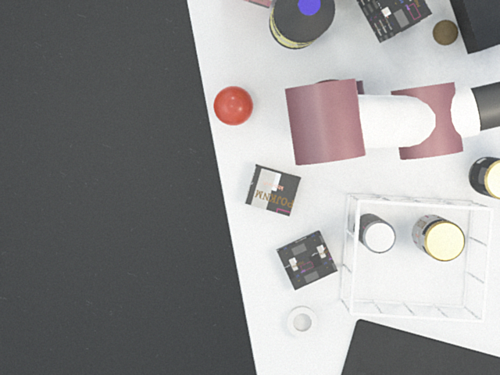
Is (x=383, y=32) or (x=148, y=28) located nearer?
(x=383, y=32)

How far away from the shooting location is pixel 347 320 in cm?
182.5

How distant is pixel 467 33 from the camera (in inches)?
68.96

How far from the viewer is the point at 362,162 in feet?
5.931

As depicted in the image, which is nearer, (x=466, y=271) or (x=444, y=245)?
(x=444, y=245)

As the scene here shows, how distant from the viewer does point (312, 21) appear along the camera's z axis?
4.986ft

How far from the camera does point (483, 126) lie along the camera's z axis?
157.7 cm

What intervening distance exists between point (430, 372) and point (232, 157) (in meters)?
0.499

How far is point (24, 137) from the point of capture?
2639mm

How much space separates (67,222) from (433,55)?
3.904 ft

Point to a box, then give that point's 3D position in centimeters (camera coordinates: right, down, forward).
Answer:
(273, 190), at (3.9, 0.5, 178.0)

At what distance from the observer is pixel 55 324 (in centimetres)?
267.2

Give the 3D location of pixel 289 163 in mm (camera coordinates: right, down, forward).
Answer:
(67, -40, 1805)

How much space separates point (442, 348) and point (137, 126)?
111.0 cm

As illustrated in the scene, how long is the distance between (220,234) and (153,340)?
12.43 inches

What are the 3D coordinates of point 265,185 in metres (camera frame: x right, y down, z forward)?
(0.025, -0.003, 1.779)

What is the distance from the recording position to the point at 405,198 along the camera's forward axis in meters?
1.806

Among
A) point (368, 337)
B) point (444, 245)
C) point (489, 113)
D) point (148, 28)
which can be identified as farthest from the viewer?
point (148, 28)
